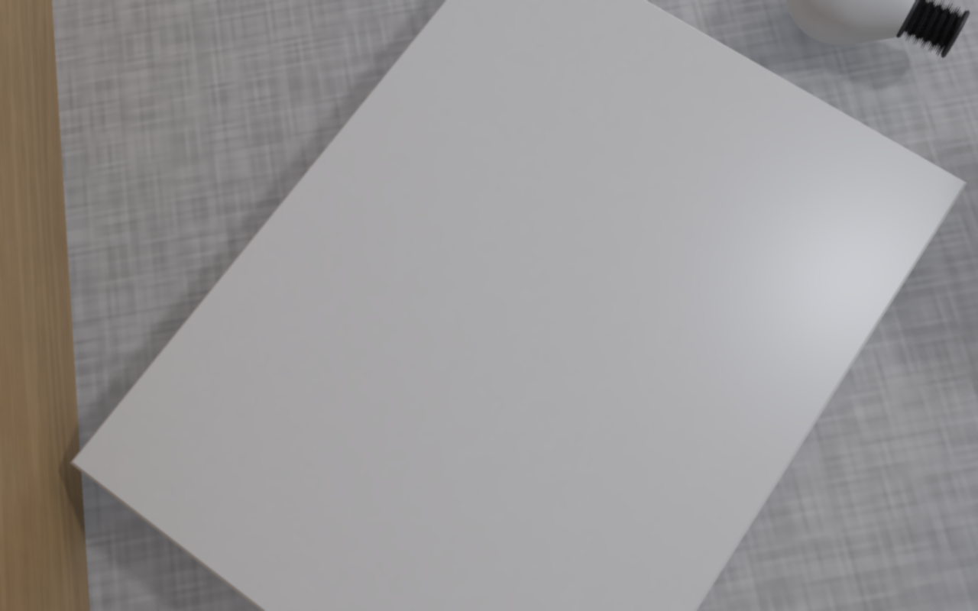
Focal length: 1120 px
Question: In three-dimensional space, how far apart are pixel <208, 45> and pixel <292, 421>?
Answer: roughly 14.9 cm

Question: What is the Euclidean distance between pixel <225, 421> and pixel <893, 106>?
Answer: roughly 24.1 cm

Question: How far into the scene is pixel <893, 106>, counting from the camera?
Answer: roughly 37.6 cm

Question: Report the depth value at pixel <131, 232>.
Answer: roughly 37.4 cm

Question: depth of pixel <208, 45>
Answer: roughly 39.5 cm

